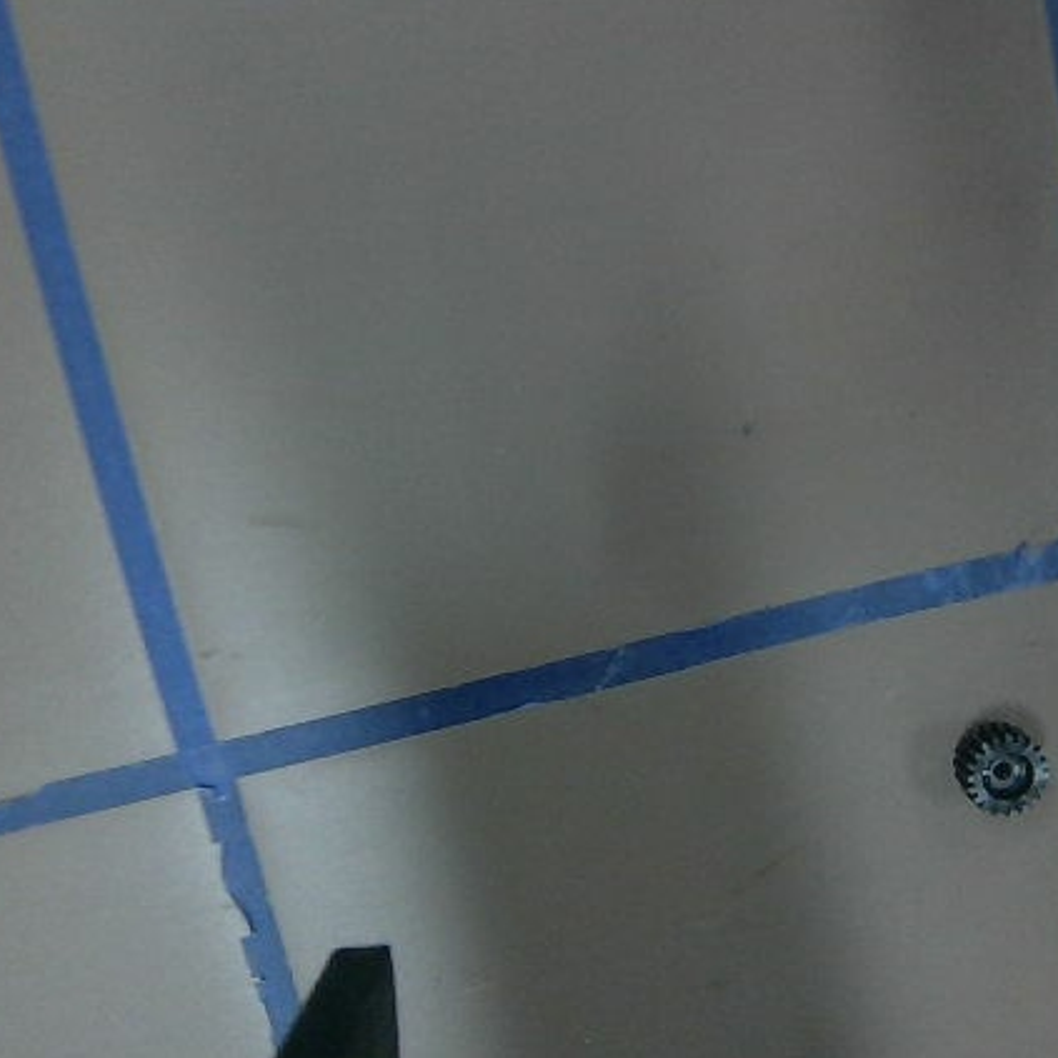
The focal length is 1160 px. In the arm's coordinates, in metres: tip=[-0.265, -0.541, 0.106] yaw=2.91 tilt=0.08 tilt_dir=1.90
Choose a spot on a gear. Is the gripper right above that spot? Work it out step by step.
Gear: pixel (1004, 771)
Where the gripper would land: (685, 714)
Offset right in the picture ~ 0.075 m
Offset up in the picture ~ -0.015 m
Picture right, in the arm's axes = (cos(yaw), sin(yaw)) = (cos(2.91), sin(2.91)) = (-0.973, 0.230)
Picture up, in the arm's axes = (-sin(yaw), cos(yaw)) = (-0.230, -0.973)
Move = offset right * picture right + offset up * picture up = 0.075 * (-0.973, 0.230) + (-0.015) * (-0.230, -0.973) = (-0.070, 0.032) m
New position = tip + move = (-0.265, -0.541) + (-0.070, 0.032) = (-0.335, -0.509) m
Distance to move = sqrt((-0.070)**2 + 0.032**2) = 0.077 m
Lined up (within 0.02 m)? 0.077 >= 0.02, so no
